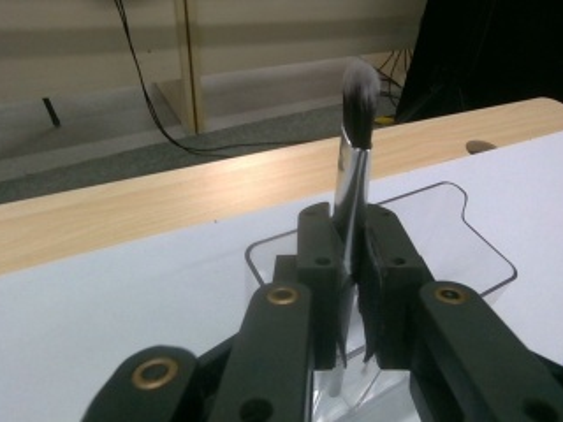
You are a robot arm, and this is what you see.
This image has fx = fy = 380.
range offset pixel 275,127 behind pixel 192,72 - 0.30 metres
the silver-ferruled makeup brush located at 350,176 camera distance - 0.08 metres
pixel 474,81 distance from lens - 1.38 metres
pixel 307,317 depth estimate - 0.06 metres
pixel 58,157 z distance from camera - 1.44 metres
